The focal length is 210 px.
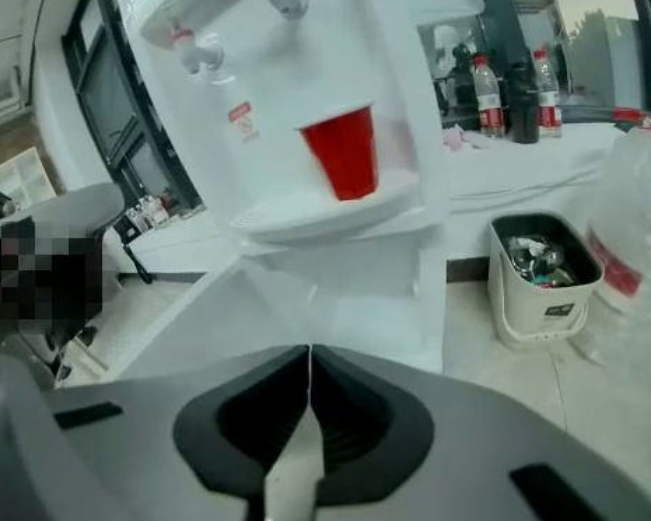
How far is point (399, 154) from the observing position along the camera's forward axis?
7.54 inches

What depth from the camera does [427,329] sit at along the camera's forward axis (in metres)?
0.364

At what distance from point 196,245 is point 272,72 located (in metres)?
1.007

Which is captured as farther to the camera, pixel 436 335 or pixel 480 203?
pixel 480 203

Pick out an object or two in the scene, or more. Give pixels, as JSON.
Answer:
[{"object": "small white bin", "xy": [543, 279]}]

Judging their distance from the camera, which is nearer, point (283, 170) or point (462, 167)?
point (283, 170)

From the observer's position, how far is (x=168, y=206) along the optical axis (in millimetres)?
1166

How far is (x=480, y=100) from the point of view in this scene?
40.9 cm

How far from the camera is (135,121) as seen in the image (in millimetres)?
872

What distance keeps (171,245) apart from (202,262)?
24.9 cm

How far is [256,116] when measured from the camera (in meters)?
0.200

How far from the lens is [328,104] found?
0.179 metres

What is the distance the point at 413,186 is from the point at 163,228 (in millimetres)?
1349

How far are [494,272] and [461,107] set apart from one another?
2.056 feet

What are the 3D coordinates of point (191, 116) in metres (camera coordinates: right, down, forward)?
(-0.165, -0.174, 0.199)

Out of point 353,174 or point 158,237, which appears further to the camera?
point 158,237

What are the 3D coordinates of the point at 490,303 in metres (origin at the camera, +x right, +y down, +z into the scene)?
(0.433, 0.118, 0.479)

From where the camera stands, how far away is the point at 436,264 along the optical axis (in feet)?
0.920
